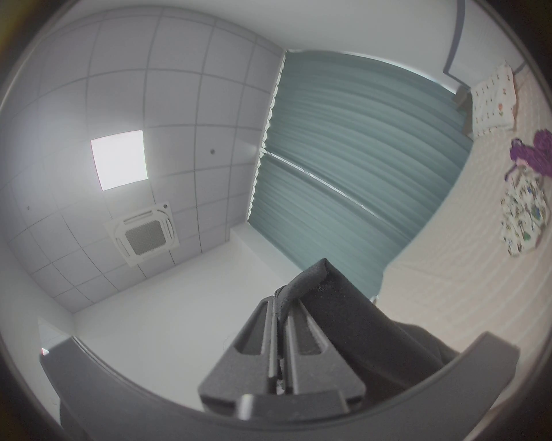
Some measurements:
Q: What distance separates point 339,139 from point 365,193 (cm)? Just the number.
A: 72.5
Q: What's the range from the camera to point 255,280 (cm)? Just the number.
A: 272.1
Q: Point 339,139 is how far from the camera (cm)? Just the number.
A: 158.6
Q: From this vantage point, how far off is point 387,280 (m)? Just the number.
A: 1.157
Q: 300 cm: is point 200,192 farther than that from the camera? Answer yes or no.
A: no
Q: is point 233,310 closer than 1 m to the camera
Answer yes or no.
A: no
